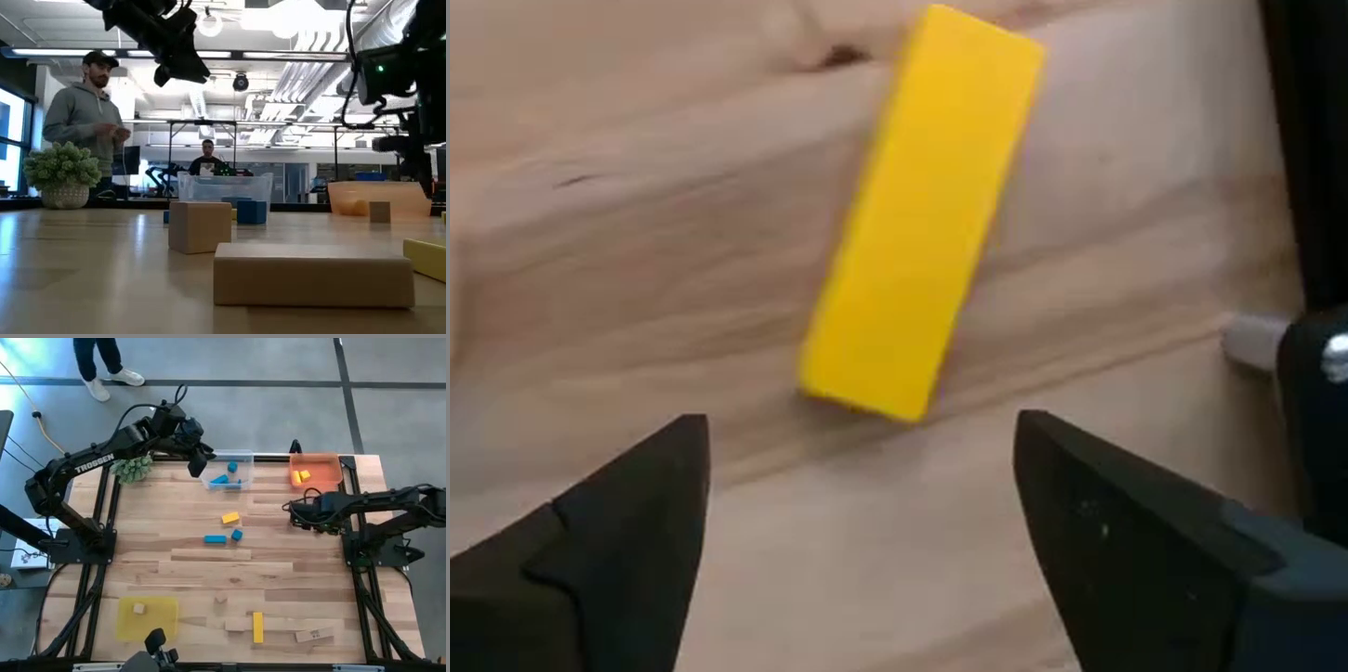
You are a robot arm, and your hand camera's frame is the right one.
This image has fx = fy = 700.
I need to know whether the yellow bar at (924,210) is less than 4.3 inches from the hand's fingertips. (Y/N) Y
